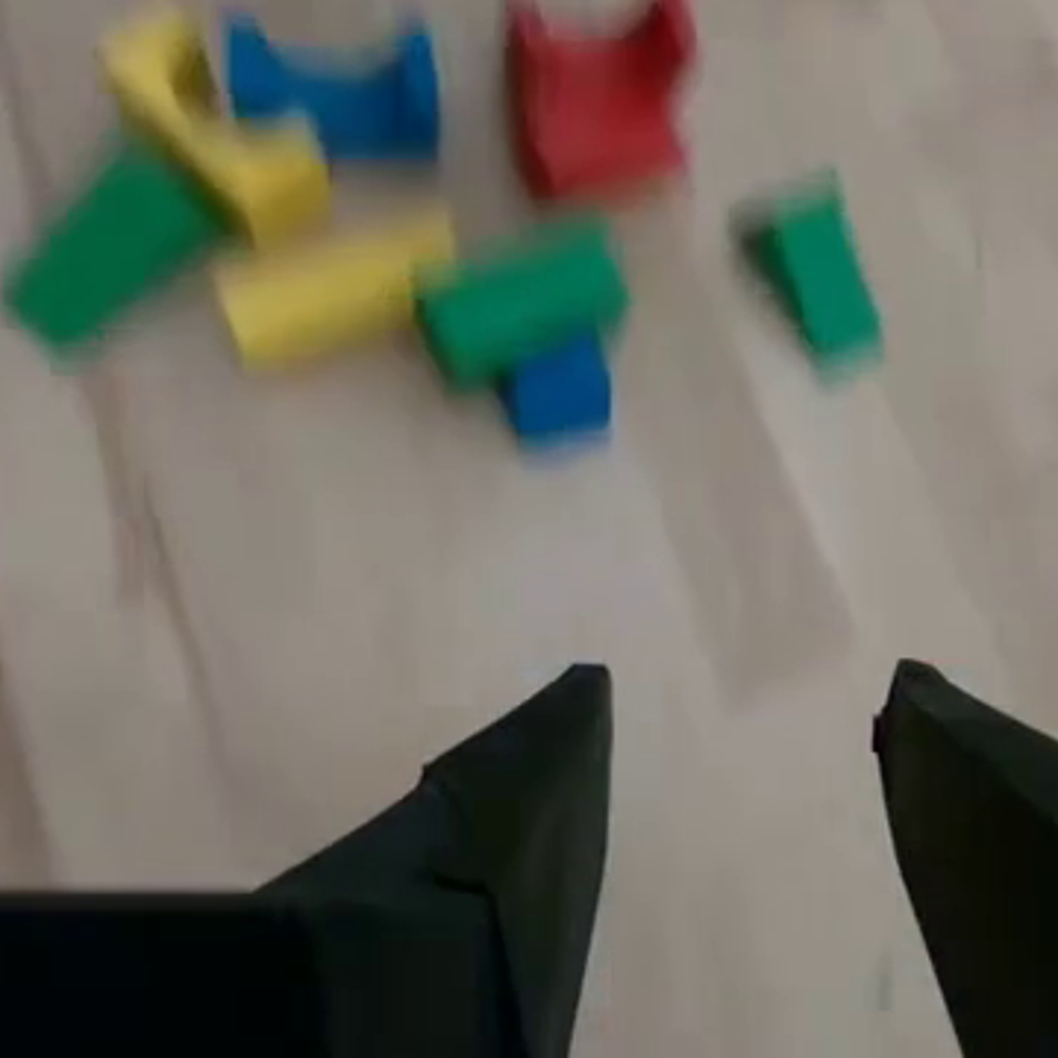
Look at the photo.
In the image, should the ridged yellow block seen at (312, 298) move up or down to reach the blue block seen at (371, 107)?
up
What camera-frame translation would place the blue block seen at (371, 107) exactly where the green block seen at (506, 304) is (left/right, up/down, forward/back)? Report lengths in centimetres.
right by 4.7 / down by 6.8 / back by 2.2
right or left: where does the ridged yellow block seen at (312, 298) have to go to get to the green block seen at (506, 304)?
right
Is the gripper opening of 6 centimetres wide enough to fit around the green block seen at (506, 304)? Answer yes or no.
Yes
